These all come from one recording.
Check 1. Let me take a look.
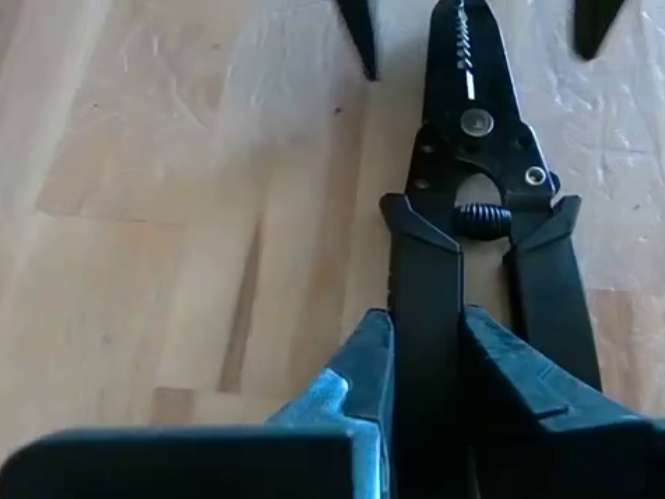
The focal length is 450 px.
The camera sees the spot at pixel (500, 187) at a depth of 10.2 centimetres.
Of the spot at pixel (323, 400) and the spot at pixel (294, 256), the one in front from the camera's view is the spot at pixel (323, 400).
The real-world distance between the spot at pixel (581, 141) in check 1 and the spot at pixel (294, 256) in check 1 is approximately 8.1 centimetres.
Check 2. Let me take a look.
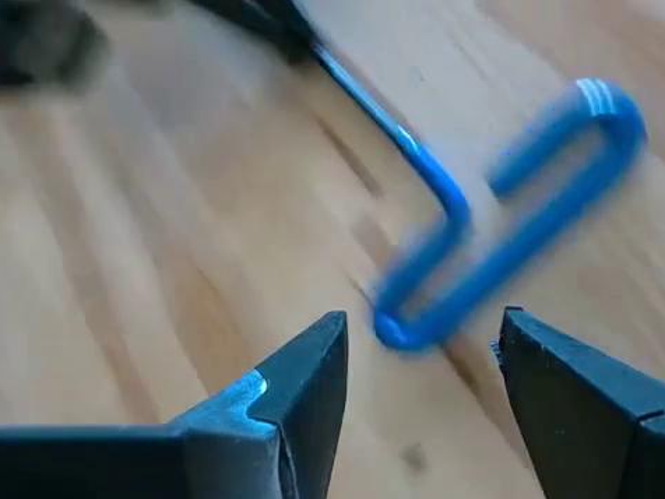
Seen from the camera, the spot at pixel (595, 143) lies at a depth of 13.0 centimetres.
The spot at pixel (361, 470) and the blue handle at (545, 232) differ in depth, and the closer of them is the blue handle at (545, 232).
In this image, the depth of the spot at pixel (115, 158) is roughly 24.4 centimetres.
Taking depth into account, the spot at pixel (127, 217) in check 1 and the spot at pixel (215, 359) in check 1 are 4.2 centimetres apart.
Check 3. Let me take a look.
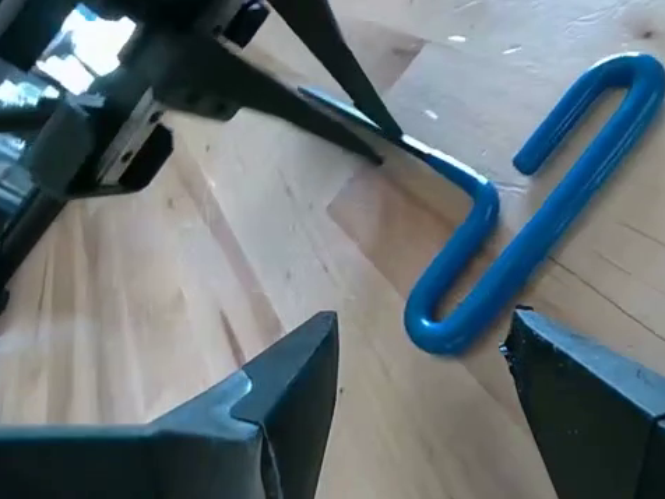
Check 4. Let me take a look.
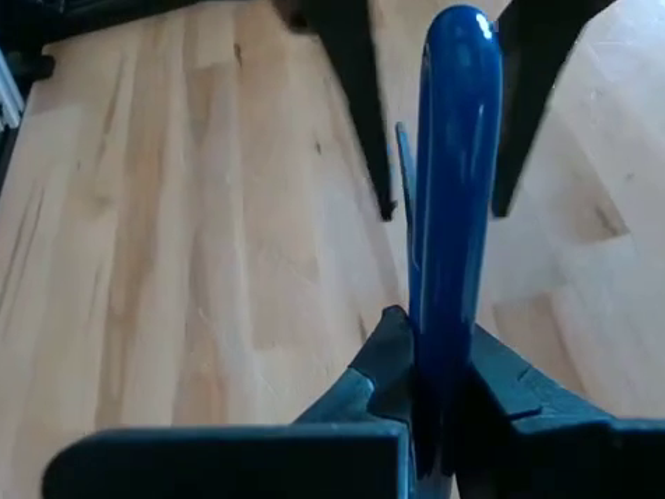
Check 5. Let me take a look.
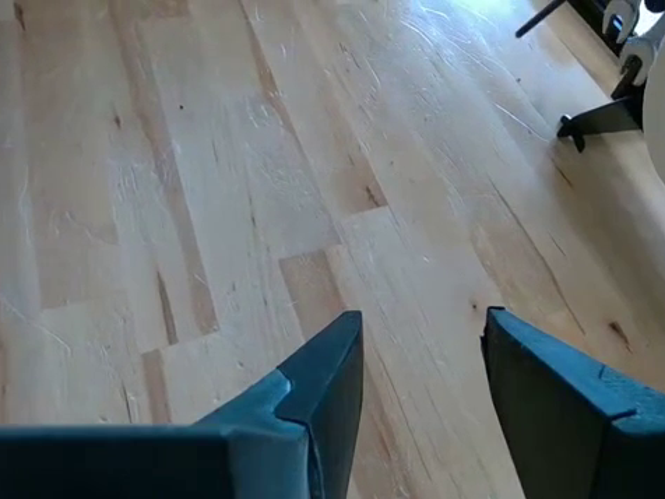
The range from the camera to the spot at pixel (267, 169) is 33.0 centimetres.
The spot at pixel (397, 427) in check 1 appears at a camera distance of 8.2 centimetres.
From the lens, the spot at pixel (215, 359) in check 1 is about 10.2 centimetres away.
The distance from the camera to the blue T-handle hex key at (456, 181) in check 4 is 6.2 centimetres.
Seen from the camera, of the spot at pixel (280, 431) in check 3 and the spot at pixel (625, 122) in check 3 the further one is the spot at pixel (625, 122) in check 3.
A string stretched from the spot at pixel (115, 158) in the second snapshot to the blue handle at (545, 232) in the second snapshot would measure 21.1 centimetres.
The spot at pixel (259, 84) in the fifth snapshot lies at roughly 37.2 centimetres from the camera.
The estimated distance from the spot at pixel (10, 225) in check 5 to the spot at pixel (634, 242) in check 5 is 42.9 centimetres.
